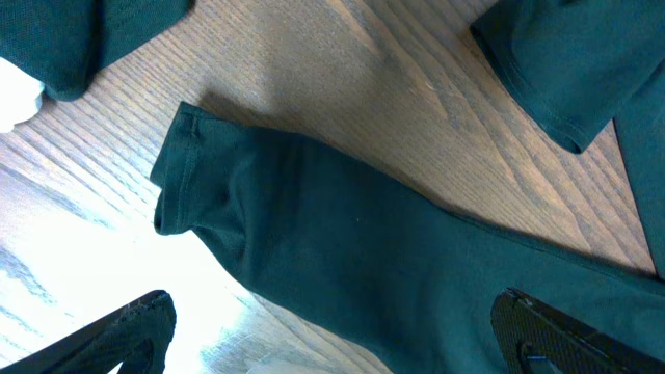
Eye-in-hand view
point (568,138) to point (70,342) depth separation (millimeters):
181
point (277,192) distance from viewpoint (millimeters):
215
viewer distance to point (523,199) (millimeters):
249
